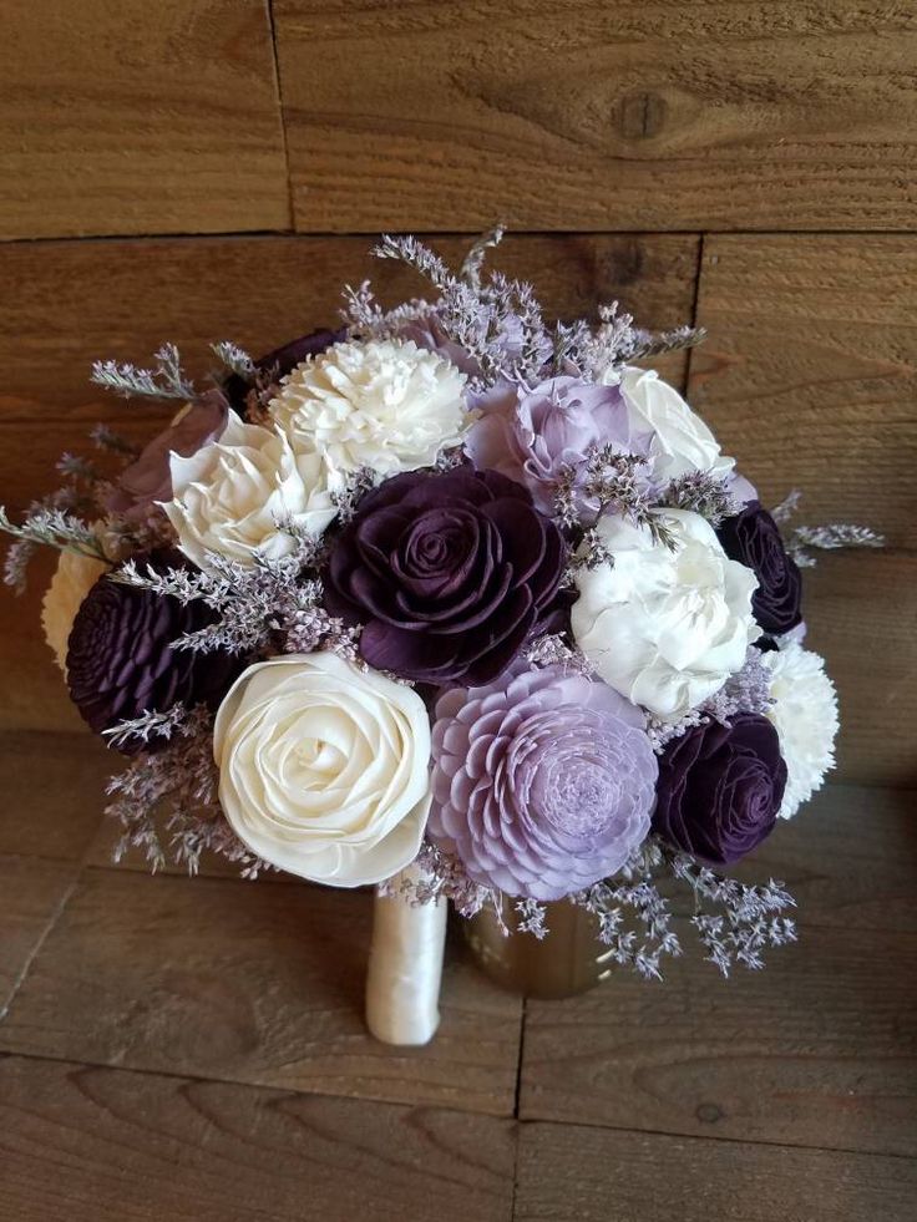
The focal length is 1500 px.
(1) gripper aperture needed for the dried lavender sprig at column 146, row 378, in centimetres? Roughly is fine.
Solution: 2 cm
(2) Camera distance of the ivory satin ribbon wrap at column 405, row 967, in centimetres? Roughly is fine.
Solution: 55 cm
(3) Between the dried lavender sprig at column 146, row 378 and the lavender flower at column 540, row 781, how far is it, in centimetres? Roughly is fine.
Solution: 20 cm
(4) Any idea how wide the ivory satin ribbon wrap at column 405, row 967 is, in centimetres? Roughly is fine.
Solution: 3 cm
(5) Does the width of the lavender flower at column 540, row 781 exceed 4 cm?
Solution: yes
(6) what is distance between the ivory satin ribbon wrap at column 405, row 967 and the deep purple rose at column 445, row 574
Measure in centimetres. Roughly is fine.
Solution: 19 cm
(7) Hey, how wide's the deep purple rose at column 445, row 574, in centimetres? Roughly is fine.
Solution: 7 cm
